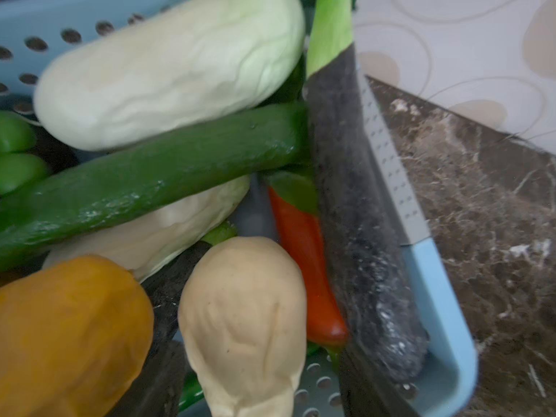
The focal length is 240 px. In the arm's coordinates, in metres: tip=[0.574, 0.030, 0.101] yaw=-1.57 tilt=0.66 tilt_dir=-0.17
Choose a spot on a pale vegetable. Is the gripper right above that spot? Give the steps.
Pale vegetable: at (242, 320)
Where the gripper would land: (256, 352)
Gap right in the image ≈ -0.006 m
Gap up in the image ≈ 0.012 m
Image right, in the arm's axes = (cos(yaw), sin(yaw)) = (cos(-1.57), sin(-1.57)) = (0.001, -1.000)
Image up, in the arm's axes = (-sin(yaw), cos(yaw)) = (1.000, 0.001)
Move = gap right · image right + gap up · image up = -0.006 · (0.001, -1.000) + 0.012 · (1.000, 0.001) = (0.012, 0.006) m
New position = tip + move = (0.574, 0.030) + (0.012, 0.006) = (0.586, 0.036) m
Length of the move = √(0.012² + 0.006²) = 0.013 m
Lined up (within 0.02 m)? 0.013 < 0.02, so yes
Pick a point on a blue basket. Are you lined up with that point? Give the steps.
Blue basket: at (443, 301)
Where the gripper would land: (256, 352)
Gap right in the image ≈ 0.082 m
Gap up in the image ≈ 0.019 m
Image right, in the arm's axes = (cos(yaw), sin(yaw)) = (cos(-1.57), sin(-1.57)) = (0.001, -1.000)
Image up, in the arm's axes = (-sin(yaw), cos(yaw)) = (1.000, 0.001)
Move = gap right · image right + gap up · image up = 0.082 · (0.001, -1.000) + 0.019 · (1.000, 0.001) = (0.019, -0.082) m
New position = tip + move = (0.574, 0.030) + (0.019, -0.082) = (0.593, -0.052) m
Length of the move = √(0.019² + (-0.082)²) = 0.084 m
Lined up (within 0.02 m)? 0.084 ≥ 0.02, so no
